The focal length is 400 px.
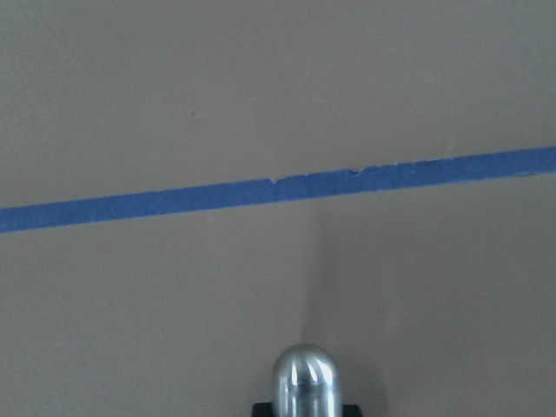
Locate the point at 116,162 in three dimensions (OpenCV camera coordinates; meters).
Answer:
(-0.066, -0.020, 0.166)

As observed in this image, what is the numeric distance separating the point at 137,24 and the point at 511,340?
195 mm

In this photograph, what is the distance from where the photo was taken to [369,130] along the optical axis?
15.9 cm

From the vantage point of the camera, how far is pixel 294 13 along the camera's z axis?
0.160 meters

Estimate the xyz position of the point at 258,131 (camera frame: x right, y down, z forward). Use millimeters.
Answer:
(-8, -32, 162)

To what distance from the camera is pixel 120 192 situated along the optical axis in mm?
166

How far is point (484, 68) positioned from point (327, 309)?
0.112m

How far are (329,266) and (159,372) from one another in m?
0.082

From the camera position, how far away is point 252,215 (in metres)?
0.163

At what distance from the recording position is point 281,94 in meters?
0.161

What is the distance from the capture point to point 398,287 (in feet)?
0.523

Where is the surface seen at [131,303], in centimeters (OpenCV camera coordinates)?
(-6.0, 3.8, 16.6)

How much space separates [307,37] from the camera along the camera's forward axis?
0.160 m

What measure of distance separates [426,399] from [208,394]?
0.286ft

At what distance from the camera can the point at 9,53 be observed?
16.8cm

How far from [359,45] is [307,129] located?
0.126 feet

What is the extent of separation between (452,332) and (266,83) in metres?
0.123

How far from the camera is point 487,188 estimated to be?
0.157m
